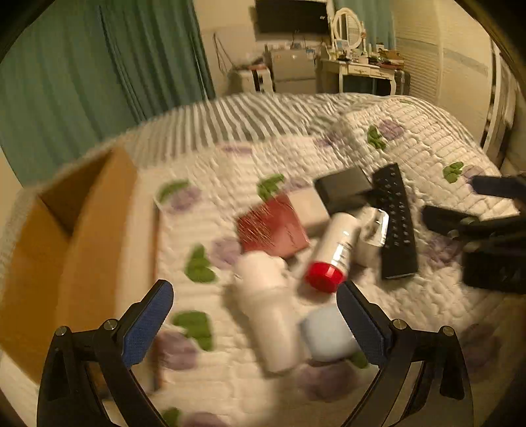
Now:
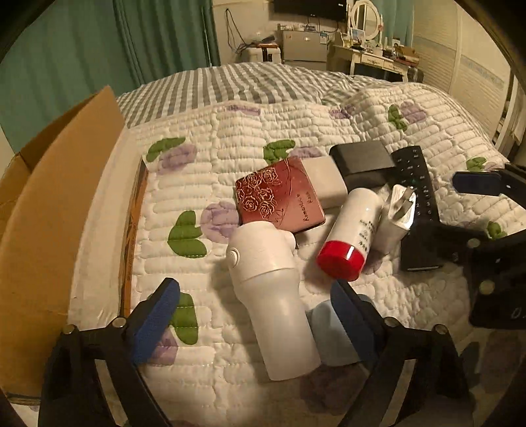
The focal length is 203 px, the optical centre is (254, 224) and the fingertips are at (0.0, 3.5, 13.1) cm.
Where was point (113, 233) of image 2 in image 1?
[140, 267]
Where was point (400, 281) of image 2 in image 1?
[381, 288]
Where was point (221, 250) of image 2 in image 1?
[228, 276]
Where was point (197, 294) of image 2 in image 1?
[211, 311]
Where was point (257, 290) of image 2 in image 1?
[257, 305]
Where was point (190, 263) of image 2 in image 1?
[204, 288]
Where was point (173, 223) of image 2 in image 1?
[186, 256]
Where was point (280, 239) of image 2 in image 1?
[273, 264]
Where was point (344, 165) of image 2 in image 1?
[325, 194]
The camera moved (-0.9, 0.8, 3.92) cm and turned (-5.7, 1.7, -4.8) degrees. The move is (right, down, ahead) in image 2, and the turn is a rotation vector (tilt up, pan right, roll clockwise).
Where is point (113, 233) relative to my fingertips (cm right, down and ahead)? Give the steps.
Same point in image 1: (140, 267)
Lens distortion: too large to triangulate
Estimated depth ≈ 11.6 cm
Right of the camera ≈ -9.8 cm
Down from the camera ≈ 0.6 cm
Offset = (right, down, depth) - fingertips = (-9.8, 0.6, 11.6) - (0.0, 3.5, 13.1) = (-9.8, -2.9, -1.5) cm
Between the fingers? no
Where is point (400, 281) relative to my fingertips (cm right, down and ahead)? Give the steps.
Same point in image 1: (381, 288)
Lens distortion: too large to triangulate
Estimated depth ≈ 13.4 cm
Right of the camera ≈ 12.4 cm
Down from the camera ≈ 4.8 cm
Offset = (right, down, depth) - fingertips = (12.4, 4.8, 13.4) - (0.0, 3.5, 13.1) = (12.4, 1.3, 0.3) cm
Between the fingers? no
